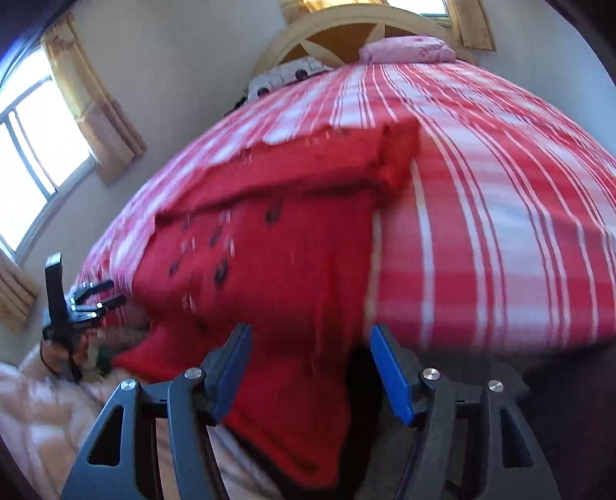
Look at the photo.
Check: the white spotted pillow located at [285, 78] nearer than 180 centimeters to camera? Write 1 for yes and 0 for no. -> 1
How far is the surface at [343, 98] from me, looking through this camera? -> 53.1 centimeters
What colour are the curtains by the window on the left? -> The curtains are beige.
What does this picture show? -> It shows a bedroom seen from a gripper's camera, with a red cloth draped over the edge of a bed.
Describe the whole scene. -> A bed with striped covers and a curved headboard fills much of a bright room with pale walls and curtained windows. A crumpled piece of fabric hangs off the side of the bed towards the floor. Gripper fingers are at the bottom of the view, and a hand holding a black device is at the left.
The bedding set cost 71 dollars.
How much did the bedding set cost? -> 71 dollars
